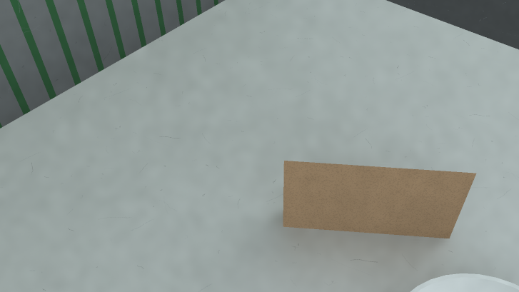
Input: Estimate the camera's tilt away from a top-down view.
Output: 45 deg
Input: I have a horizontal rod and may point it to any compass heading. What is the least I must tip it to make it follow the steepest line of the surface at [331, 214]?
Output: 90 deg
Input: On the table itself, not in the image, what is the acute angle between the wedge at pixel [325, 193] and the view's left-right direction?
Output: 7 deg
